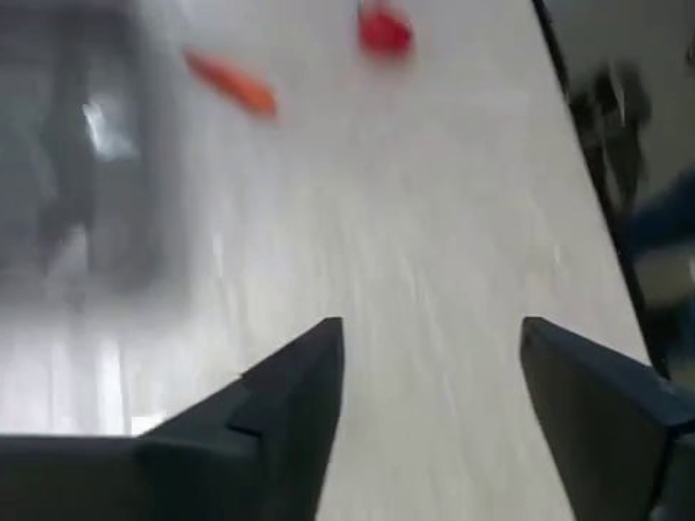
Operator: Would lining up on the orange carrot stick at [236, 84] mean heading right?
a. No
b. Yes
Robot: a. No
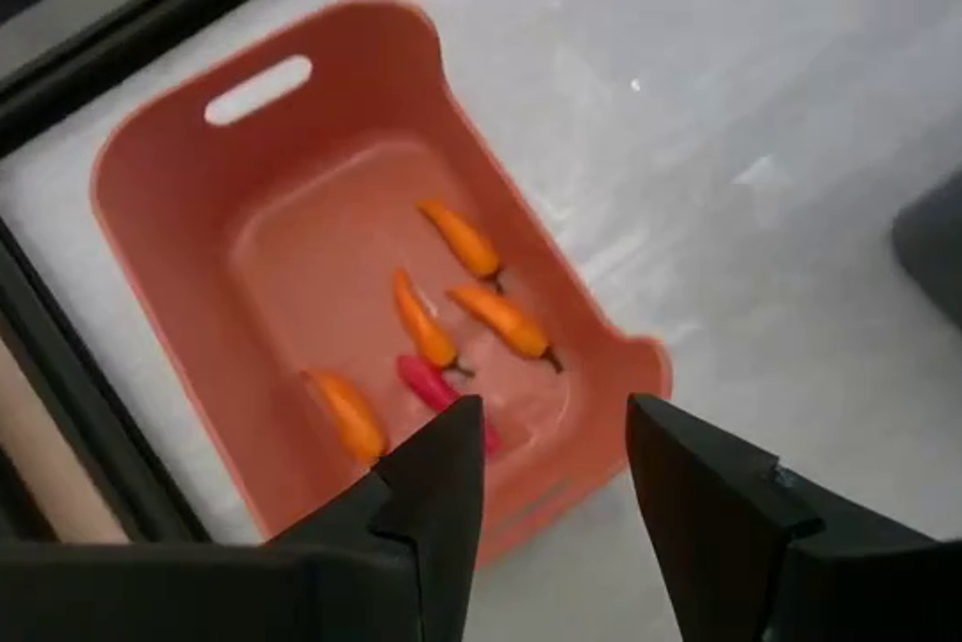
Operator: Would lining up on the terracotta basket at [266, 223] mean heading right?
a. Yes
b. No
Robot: b. No
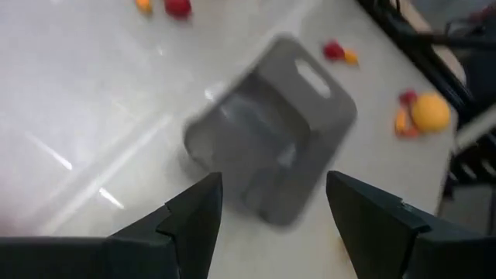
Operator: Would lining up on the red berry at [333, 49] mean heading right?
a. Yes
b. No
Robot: a. Yes
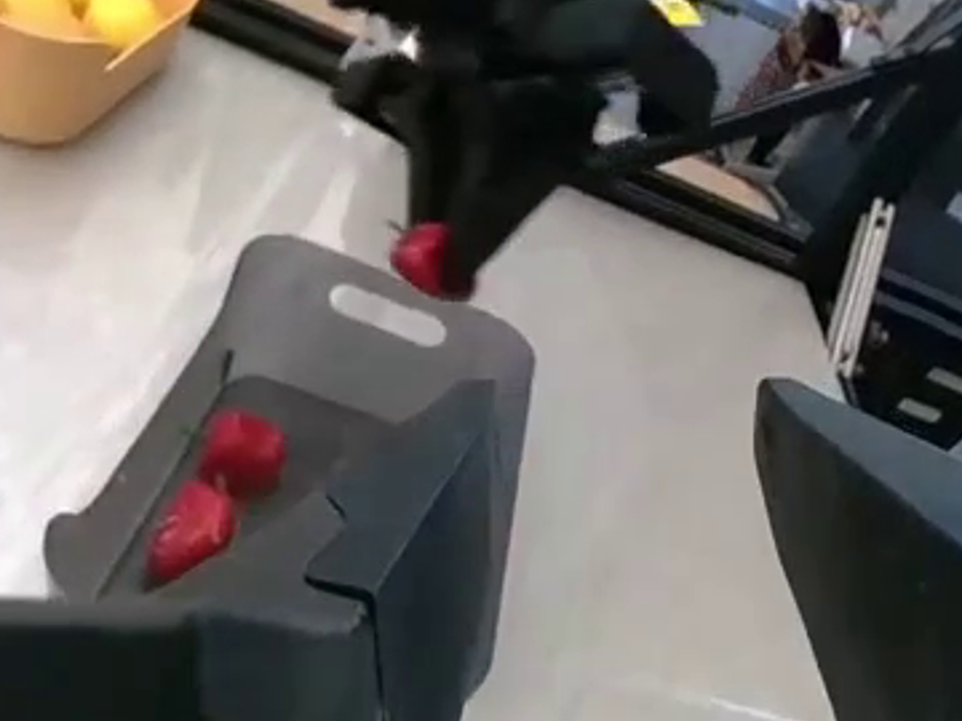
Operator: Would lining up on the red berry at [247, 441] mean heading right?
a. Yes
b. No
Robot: b. No
